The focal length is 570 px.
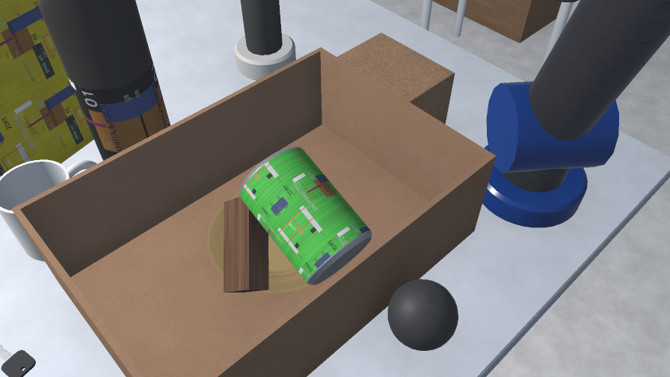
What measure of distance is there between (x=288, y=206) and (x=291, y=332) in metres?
0.10

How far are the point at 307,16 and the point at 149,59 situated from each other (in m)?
0.42

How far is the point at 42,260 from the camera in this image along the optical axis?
62.5 centimetres

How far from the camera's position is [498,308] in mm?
586

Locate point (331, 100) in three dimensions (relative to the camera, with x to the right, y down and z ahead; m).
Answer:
(-0.004, -0.112, 0.727)

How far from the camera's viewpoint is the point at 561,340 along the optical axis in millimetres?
1300

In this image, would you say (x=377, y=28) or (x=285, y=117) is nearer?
(x=285, y=117)

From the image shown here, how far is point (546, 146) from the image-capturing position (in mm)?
581

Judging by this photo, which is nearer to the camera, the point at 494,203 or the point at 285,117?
the point at 494,203

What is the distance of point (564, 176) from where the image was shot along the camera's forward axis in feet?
2.12

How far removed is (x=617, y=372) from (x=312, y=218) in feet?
3.49

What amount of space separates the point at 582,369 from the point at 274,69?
952 mm

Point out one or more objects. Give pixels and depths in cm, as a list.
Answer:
- ball (422, 315): 51.1 cm
- can (304, 214): 48.7 cm
- key (16, 363): 54.3 cm
- block (244, 250): 54.8 cm

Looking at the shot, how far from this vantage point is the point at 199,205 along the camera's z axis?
2.222 feet

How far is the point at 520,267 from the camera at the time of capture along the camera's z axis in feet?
2.04

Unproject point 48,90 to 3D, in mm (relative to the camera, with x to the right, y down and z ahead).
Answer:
(-336, -115, 670)

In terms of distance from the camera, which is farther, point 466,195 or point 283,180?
point 466,195

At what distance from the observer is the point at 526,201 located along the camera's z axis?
0.64m
